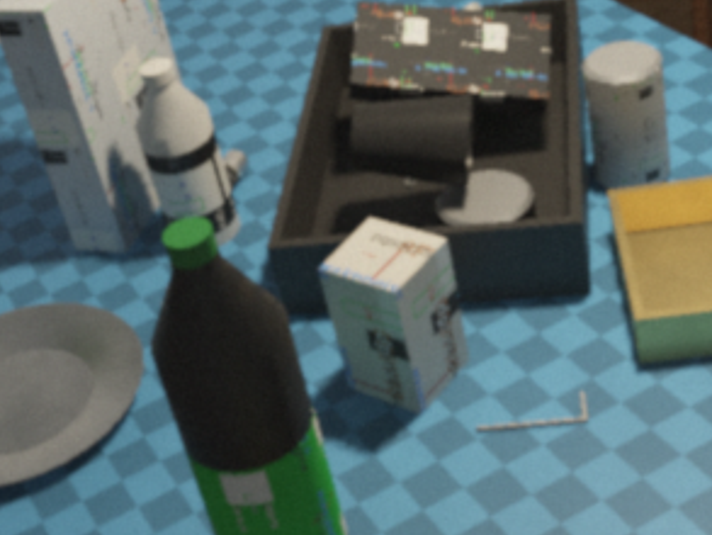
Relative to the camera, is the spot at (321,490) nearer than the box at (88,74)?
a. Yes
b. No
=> a. Yes
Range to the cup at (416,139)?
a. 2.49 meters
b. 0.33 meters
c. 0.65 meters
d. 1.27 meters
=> d. 1.27 meters
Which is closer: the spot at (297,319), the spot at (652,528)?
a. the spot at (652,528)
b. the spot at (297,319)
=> a. the spot at (652,528)
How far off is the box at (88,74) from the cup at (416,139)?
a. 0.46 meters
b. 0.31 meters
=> b. 0.31 meters
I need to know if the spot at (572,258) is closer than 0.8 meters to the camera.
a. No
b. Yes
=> a. No
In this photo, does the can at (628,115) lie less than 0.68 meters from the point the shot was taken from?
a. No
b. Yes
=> a. No
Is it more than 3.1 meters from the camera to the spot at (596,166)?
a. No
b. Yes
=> a. No
